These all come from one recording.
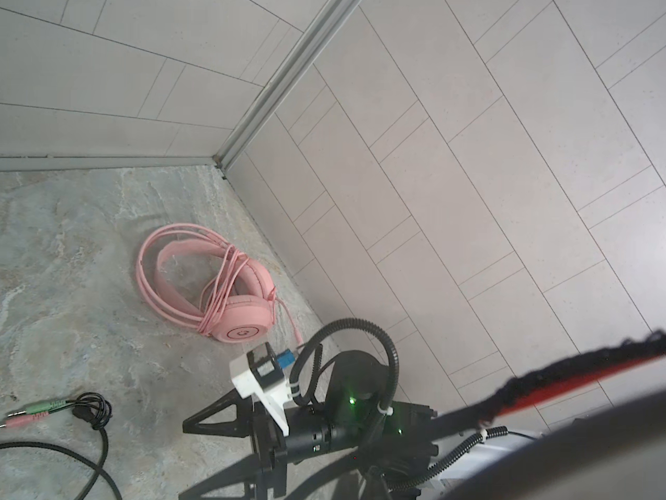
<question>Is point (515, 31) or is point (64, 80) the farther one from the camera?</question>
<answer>point (515, 31)</answer>
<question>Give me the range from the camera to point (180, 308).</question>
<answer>545 mm</answer>
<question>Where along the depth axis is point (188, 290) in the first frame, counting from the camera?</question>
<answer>626 mm</answer>
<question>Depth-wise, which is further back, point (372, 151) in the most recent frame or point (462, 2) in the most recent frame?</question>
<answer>point (372, 151) in the most recent frame</answer>
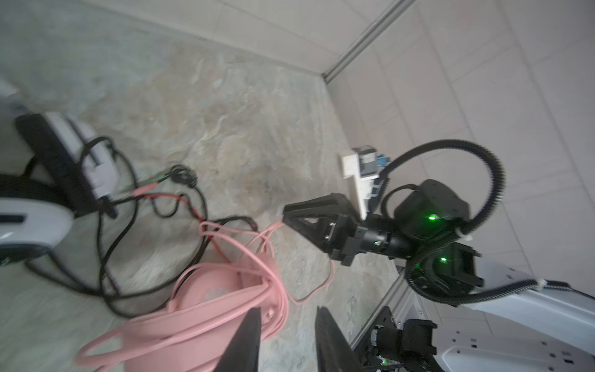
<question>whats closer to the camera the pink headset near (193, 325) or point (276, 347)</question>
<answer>the pink headset near (193, 325)</answer>
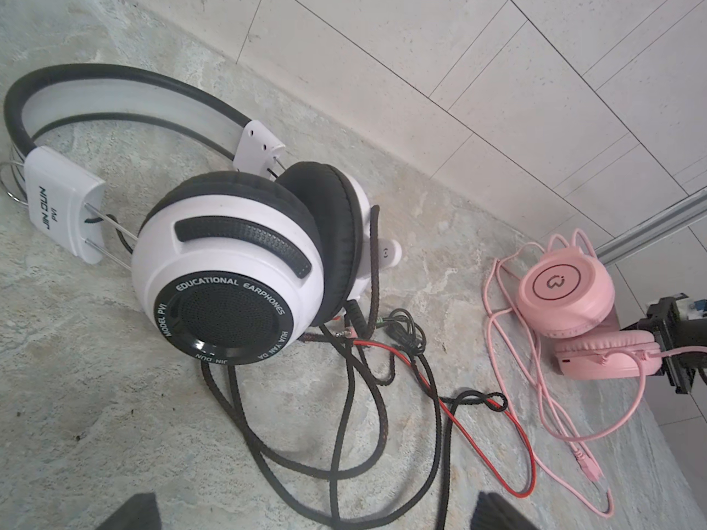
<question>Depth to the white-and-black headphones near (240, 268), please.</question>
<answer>155 mm</answer>
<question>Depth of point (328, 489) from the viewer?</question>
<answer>224 mm</answer>
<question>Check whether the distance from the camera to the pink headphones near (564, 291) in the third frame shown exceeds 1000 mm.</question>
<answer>no</answer>
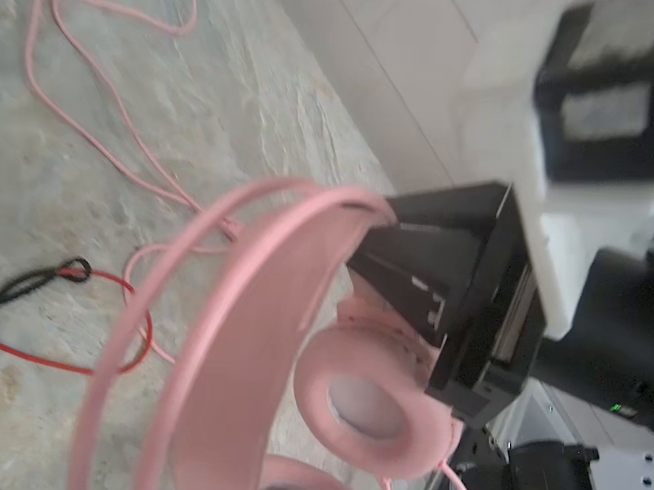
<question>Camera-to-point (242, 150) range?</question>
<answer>495 mm</answer>
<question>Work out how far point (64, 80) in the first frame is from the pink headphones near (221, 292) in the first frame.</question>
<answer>336 mm</answer>
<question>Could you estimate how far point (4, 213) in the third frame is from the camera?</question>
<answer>188 mm</answer>
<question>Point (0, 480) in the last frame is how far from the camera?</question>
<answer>240 mm</answer>
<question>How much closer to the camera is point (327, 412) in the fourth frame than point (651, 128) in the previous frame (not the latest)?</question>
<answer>363 mm</answer>
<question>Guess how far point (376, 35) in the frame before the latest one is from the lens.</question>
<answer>460 mm</answer>
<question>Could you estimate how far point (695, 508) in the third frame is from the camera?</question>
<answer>568 mm</answer>
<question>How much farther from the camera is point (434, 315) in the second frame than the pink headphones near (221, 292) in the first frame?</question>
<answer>155 mm</answer>
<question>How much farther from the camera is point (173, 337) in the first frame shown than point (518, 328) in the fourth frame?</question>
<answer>400 mm</answer>
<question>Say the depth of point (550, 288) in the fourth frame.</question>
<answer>142 mm</answer>
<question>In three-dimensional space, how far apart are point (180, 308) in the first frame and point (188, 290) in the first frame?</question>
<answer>85 mm</answer>
